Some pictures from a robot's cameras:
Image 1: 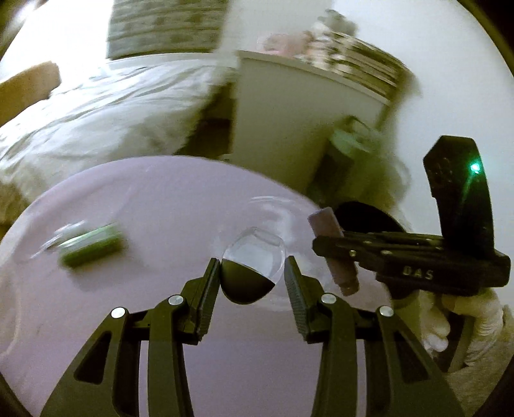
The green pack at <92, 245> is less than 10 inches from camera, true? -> yes
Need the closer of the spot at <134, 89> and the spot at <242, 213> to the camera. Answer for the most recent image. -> Closer: the spot at <242, 213>
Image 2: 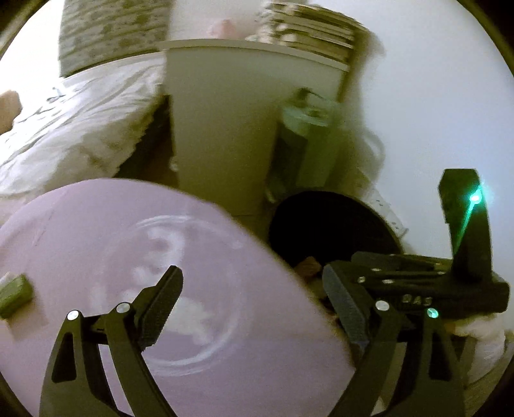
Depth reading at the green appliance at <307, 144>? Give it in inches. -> Around 18.7 inches.
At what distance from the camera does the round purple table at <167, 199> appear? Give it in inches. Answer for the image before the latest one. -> 9.4 inches from the camera.
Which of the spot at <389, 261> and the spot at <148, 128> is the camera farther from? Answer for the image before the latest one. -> The spot at <148, 128> is further away.
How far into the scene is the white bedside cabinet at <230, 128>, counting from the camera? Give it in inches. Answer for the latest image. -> It's 23.9 inches away.
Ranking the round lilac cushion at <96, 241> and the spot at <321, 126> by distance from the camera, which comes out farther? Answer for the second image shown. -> I'd go with the spot at <321, 126>.
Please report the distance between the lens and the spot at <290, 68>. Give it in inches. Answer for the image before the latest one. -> 19.7 inches or so.
